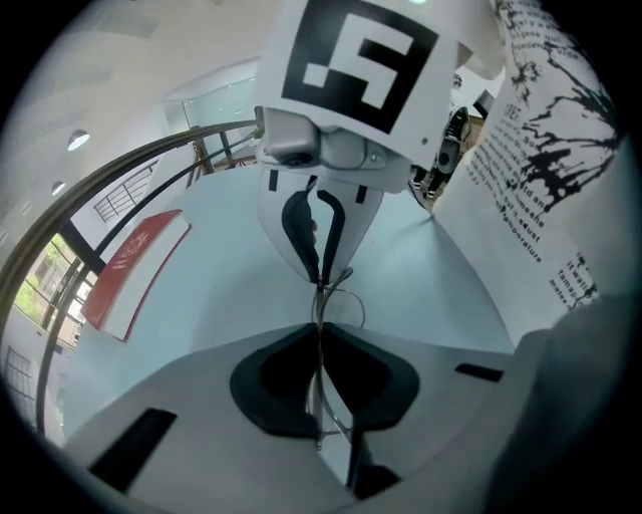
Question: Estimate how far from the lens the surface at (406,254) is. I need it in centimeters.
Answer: 20.7 centimeters, roughly.

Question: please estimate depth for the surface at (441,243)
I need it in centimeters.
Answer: It's roughly 21.9 centimeters from the lens.

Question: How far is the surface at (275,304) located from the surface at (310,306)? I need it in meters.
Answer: Roughly 0.041 meters.

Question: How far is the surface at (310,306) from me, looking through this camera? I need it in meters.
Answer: About 0.163 meters.

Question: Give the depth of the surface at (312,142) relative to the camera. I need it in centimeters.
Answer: About 6.1 centimeters from the camera.

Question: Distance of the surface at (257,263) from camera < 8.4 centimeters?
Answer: No

